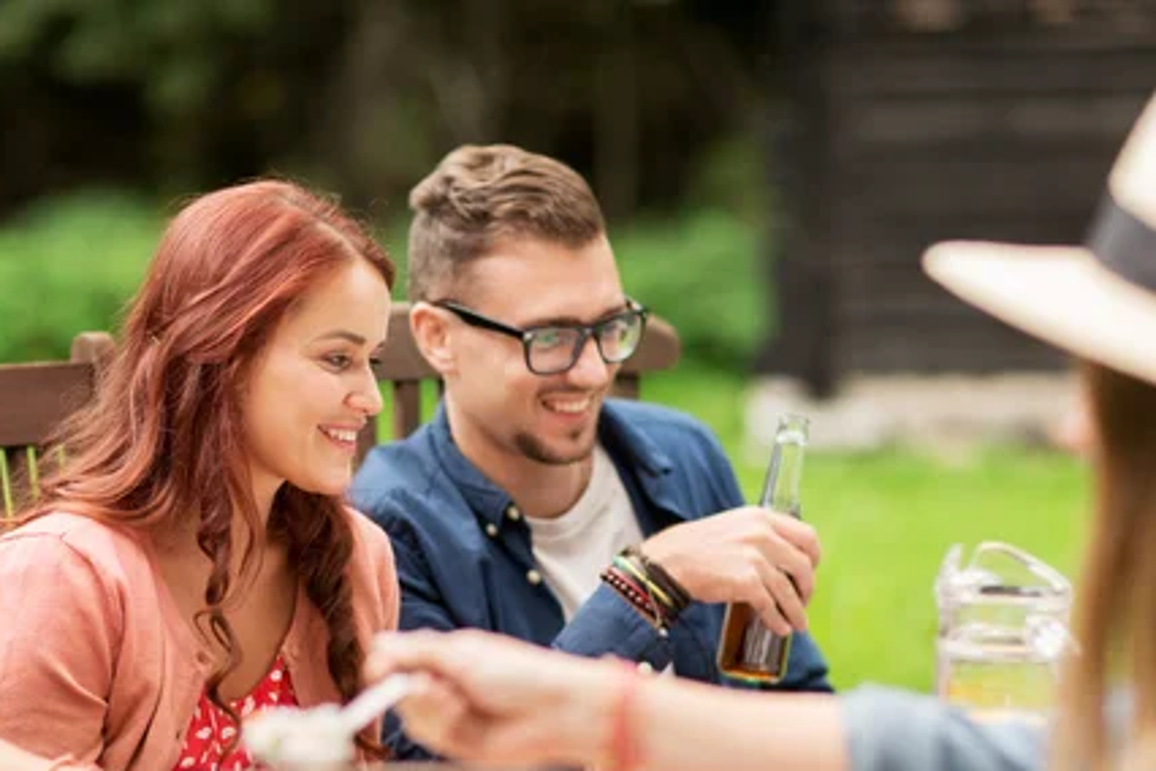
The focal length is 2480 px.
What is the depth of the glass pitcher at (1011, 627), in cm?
281.6
